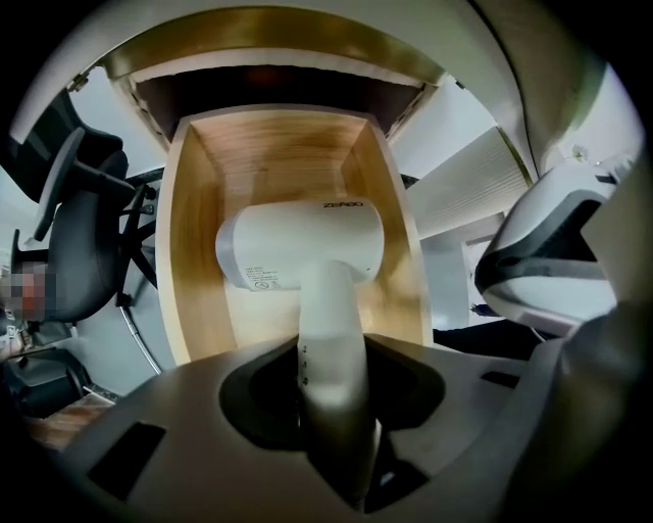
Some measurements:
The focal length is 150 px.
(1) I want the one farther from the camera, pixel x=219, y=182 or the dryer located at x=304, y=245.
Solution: pixel x=219, y=182
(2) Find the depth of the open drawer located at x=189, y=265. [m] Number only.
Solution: 0.105
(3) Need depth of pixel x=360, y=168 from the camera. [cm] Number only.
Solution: 17.8
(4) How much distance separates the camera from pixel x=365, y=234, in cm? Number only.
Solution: 10.2
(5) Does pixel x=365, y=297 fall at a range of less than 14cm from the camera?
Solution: no
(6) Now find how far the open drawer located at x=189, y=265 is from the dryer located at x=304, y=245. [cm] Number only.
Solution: 10.4
